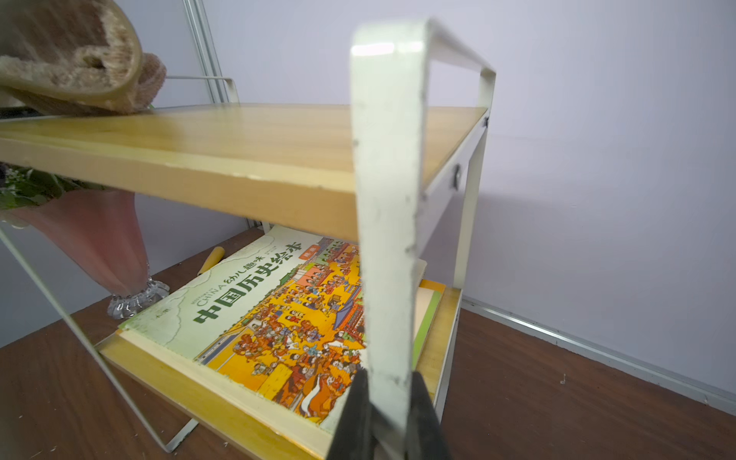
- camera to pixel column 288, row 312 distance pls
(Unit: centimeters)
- 25.4 centimeters
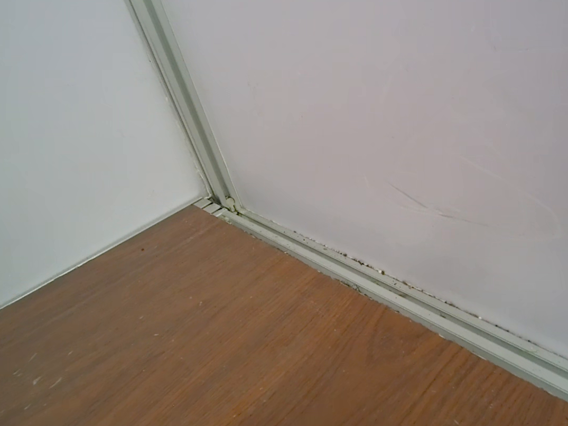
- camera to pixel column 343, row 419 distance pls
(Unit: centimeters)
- 22.6 centimeters
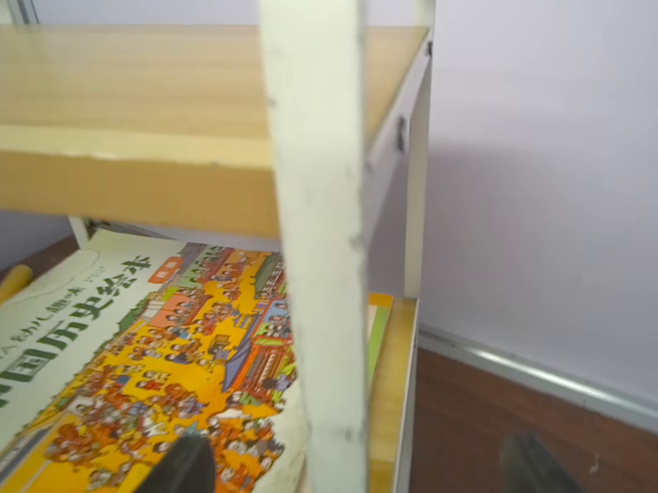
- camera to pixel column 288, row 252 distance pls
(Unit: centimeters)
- 6.1 centimeters
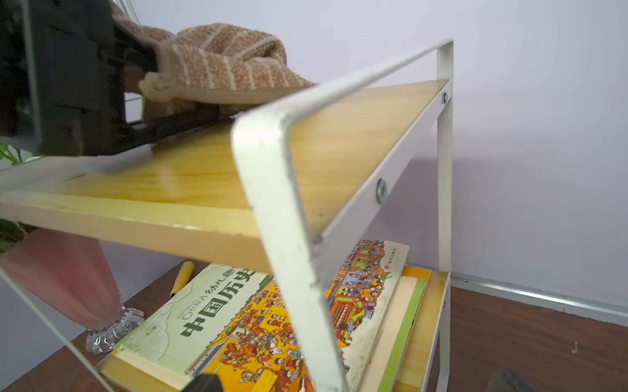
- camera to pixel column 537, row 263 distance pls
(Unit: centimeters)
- 40.6 centimeters
